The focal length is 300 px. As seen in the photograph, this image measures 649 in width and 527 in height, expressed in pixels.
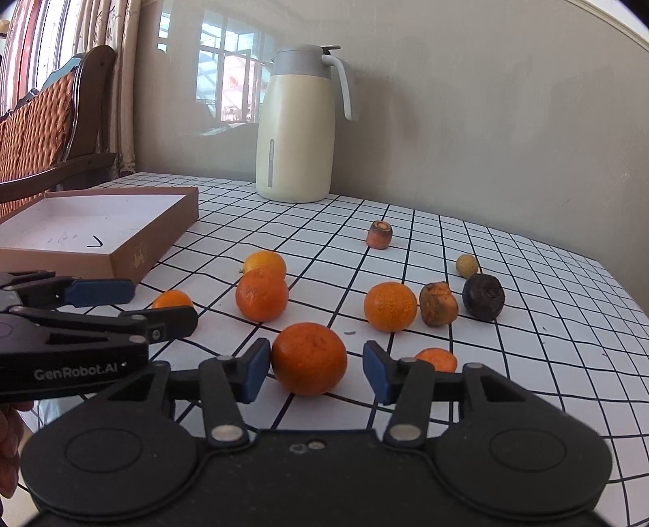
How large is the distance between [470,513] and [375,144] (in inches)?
22.67

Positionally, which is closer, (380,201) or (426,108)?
(426,108)

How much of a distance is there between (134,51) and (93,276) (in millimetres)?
783

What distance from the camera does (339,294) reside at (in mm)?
262

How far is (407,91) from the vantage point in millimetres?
461

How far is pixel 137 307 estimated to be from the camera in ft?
0.708

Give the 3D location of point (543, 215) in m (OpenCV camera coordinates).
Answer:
(0.438, -0.117, 0.461)

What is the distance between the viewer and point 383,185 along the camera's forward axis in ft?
1.820

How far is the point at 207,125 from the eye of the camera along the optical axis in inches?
24.43

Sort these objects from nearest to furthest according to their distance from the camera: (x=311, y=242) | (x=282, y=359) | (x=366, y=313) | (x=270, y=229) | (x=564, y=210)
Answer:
(x=282, y=359) < (x=366, y=313) < (x=311, y=242) < (x=270, y=229) < (x=564, y=210)

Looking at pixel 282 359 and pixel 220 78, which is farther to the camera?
pixel 220 78

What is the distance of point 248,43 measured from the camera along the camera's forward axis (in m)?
0.503

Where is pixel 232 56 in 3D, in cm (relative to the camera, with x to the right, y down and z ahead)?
(-19.0, -49.0, 52.6)

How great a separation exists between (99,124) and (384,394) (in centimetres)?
93.5

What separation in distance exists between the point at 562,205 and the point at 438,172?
0.268m

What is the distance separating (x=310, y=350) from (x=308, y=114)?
395 millimetres

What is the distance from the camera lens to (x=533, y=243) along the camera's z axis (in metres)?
0.451

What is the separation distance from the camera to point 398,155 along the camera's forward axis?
1.706ft

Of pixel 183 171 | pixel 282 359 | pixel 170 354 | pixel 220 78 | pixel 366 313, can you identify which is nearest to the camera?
pixel 282 359

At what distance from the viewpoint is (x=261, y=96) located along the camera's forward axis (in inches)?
21.80

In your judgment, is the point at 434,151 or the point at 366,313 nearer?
the point at 366,313

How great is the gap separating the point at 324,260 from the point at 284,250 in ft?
0.154

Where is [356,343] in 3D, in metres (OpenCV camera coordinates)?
(0.027, 0.047, 0.208)
